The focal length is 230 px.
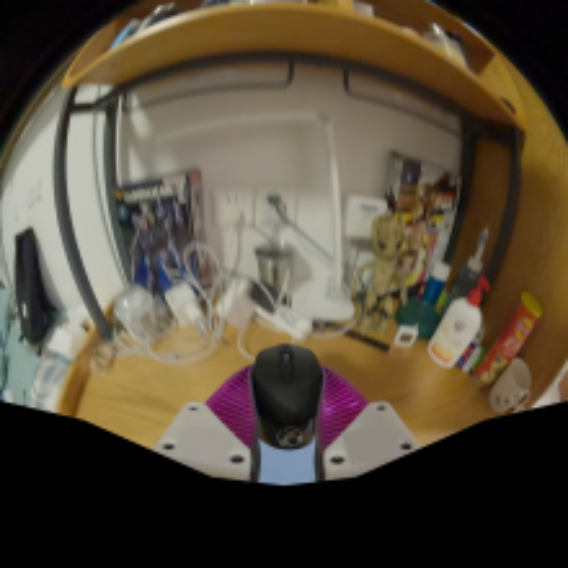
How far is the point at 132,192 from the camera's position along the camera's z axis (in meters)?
0.354

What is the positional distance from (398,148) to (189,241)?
1.680 feet

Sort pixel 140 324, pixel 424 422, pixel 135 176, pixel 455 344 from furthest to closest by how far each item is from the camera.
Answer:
pixel 135 176
pixel 140 324
pixel 455 344
pixel 424 422

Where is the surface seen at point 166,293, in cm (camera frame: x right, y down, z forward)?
(-26.6, 2.1, 46.3)

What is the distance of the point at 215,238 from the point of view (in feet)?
1.684

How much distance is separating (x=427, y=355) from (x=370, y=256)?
0.959 feet

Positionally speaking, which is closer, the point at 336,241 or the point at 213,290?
the point at 336,241

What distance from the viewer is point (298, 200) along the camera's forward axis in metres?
0.474

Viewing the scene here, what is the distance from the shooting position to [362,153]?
0.414 metres

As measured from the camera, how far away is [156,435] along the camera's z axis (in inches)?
9.74

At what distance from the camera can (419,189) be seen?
39.1cm

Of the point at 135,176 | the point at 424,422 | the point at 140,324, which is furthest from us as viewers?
the point at 135,176

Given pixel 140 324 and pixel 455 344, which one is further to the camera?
pixel 140 324

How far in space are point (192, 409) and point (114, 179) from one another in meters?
0.533

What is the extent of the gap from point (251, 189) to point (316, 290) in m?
0.284

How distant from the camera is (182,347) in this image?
409 mm

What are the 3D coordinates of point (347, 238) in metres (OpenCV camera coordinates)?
(0.154, -0.110, 0.527)

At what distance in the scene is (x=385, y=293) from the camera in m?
0.447

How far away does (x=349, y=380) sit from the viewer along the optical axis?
36.2cm

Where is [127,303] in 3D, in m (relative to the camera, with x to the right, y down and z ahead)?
(-0.315, 0.040, 0.375)

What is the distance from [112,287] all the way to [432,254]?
3.086 ft

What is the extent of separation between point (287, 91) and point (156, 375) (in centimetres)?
61.1

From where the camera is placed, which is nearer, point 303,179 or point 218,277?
point 303,179
